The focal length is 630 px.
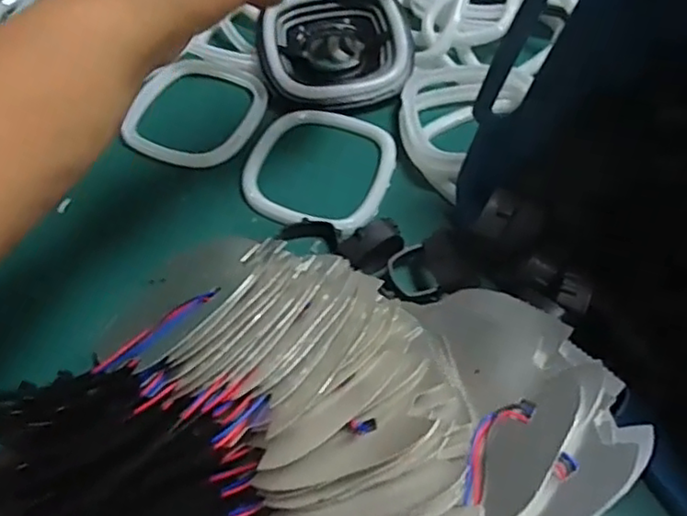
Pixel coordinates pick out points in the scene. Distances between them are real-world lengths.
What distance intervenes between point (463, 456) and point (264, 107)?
13.87 inches

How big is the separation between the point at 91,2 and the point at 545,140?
30.8cm

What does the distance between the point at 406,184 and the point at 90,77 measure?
313mm

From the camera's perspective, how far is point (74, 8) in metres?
0.273

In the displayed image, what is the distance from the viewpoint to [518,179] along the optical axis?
46.1 centimetres

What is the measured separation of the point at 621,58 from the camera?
0.415 meters

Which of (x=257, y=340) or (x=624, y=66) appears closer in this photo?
(x=257, y=340)

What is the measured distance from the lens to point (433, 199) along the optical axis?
0.541m

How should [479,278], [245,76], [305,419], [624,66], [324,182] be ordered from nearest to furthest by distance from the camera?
[305,419] → [624,66] → [479,278] → [324,182] → [245,76]

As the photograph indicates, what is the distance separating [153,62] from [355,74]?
322 millimetres

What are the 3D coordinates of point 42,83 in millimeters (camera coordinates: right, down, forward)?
(-141, -82, 275)

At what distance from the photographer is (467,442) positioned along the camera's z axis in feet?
1.167

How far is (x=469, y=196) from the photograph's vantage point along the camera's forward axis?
1.599 feet

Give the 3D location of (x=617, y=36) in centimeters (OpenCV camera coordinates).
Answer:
(16.5, -13.7, 40.9)

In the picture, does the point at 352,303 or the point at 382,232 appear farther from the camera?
the point at 382,232

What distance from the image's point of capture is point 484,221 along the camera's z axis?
0.465 meters

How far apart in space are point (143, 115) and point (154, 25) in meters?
0.280

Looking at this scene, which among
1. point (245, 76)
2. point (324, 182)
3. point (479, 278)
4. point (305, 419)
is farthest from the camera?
point (245, 76)

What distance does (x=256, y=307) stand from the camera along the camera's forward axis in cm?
36.5

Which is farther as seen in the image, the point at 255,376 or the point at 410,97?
the point at 410,97

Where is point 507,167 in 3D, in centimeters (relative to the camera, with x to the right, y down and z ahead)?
(11.1, -6.4, 46.1)

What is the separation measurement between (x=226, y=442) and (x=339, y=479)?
0.198 ft

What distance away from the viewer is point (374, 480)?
0.337 meters
